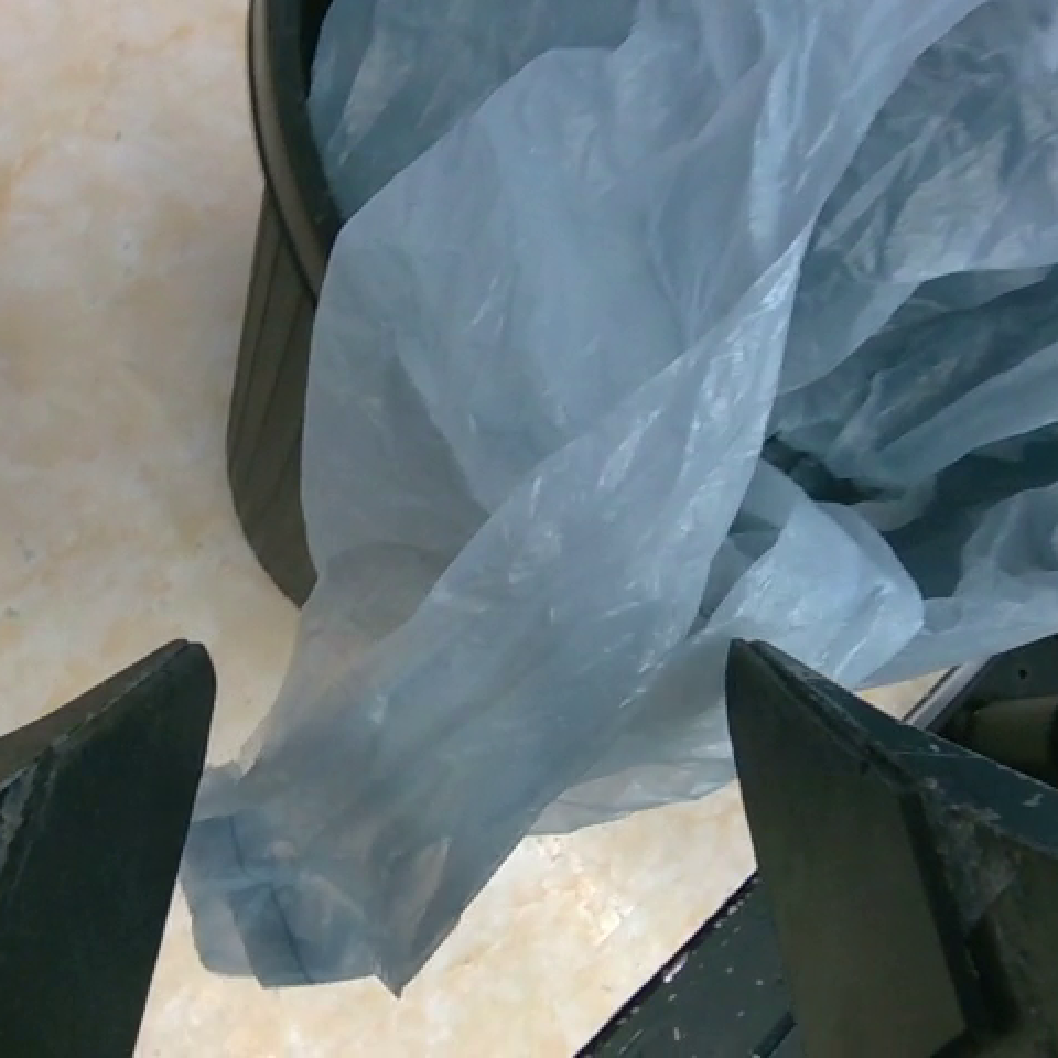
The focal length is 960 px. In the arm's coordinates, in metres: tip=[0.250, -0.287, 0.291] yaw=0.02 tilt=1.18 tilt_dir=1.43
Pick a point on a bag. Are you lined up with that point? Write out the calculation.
Bag: at (554, 508)
Going straight down, the gripper lands at: (467, 652)
Error right in the picture: about 0.000 m
Error up in the picture: about 0.015 m
Picture right, in the arm's axes = (cos(yaw), sin(yaw)) = (cos(0.02), sin(0.02)) = (1.000, 0.020)
Picture up, in the arm's axes = (-sin(yaw), cos(yaw)) = (-0.020, 1.000)
Move = error right * picture right + error up * picture up = 0.000 * (1.000, 0.020) + 0.015 * (-0.020, 1.000) = (0.000, 0.015) m
Goal = tip + move = (0.250, -0.287) + (0.000, 0.015) = (0.250, -0.272) m
Distance to move = sqrt(0.000^2 + 0.015^2) = 0.015 m
Lined up (within 0.02 m)? 0.015 < 0.02, so yes
